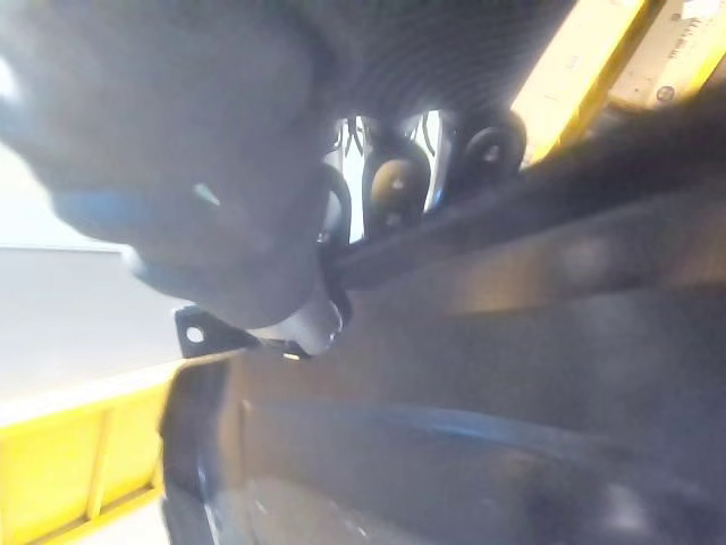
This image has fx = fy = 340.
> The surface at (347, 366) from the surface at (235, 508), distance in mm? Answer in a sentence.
Measured point to point, the surface at (347, 366) and the surface at (235, 508) are 69 millimeters apart.
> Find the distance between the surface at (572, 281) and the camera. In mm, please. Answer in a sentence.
The distance between the lens and the surface at (572, 281) is 65 millimeters.
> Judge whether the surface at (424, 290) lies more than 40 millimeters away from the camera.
yes
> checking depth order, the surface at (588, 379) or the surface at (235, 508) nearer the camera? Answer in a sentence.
Between the surface at (588, 379) and the surface at (235, 508), the one more in the foreground is the surface at (588, 379).
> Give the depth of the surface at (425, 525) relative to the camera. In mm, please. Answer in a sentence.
The surface at (425, 525) is at a depth of 84 millimeters.
